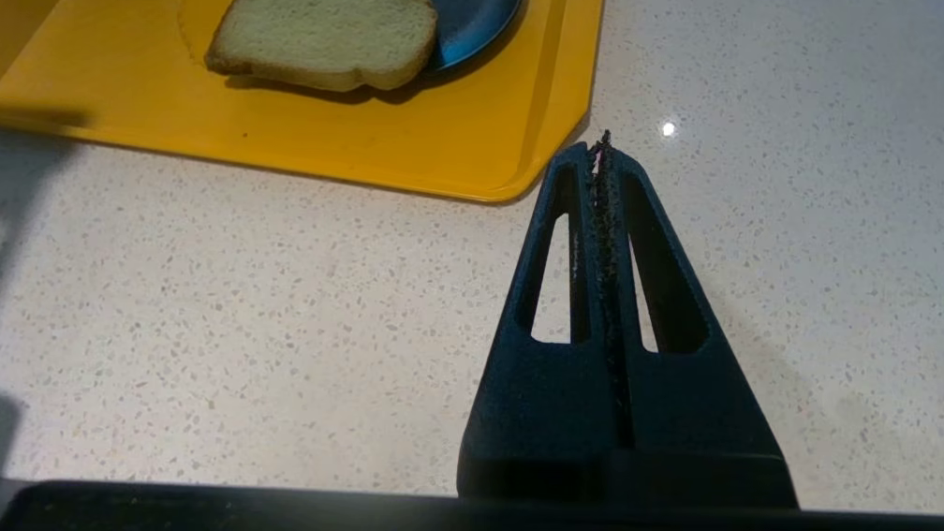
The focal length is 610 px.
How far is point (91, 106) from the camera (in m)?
0.40
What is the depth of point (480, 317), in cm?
34.1
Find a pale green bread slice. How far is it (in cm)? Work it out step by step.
Location: (326, 28)
Opposite edges: (228, 8), (428, 56)
Span in the image = sqrt((428 - 228)**2 + (56 - 8)**2) = 206 px
Physical span ~ 13.9 cm
Depth = focal length * physical span / span in the image = 610 * 13.9 / 206 = 41.2 cm
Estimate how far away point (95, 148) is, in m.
0.38
